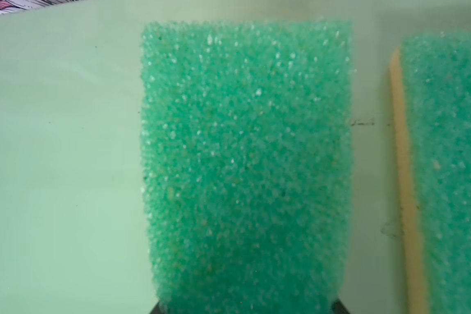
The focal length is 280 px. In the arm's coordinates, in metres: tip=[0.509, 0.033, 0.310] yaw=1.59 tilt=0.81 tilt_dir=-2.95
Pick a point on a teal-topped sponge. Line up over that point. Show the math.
Teal-topped sponge: at (227, 149)
Spot straight below the gripper: (254, 296)
Offset right in the picture ≈ 0.000 m
Offset up in the picture ≈ 0.042 m
Picture right, in the arm's axes = (cos(yaw), sin(yaw)) = (cos(1.59), sin(1.59)) = (-0.019, 1.000)
Picture up, in the arm's axes = (-sin(yaw), cos(yaw)) = (-1.000, -0.019)
Move = offset right × picture right + offset up × picture up = 0.000 × (-0.019, 1.000) + 0.042 × (-1.000, -0.019) = (-0.042, -0.001) m
Target = tip + move = (0.509, 0.033) + (-0.042, -0.001) = (0.467, 0.032) m
Length of the move = √((-0.042)² + (-0.001)²) = 0.042 m
Lined up before moving (within 0.02 m)? 0.042 ≥ 0.02, so no
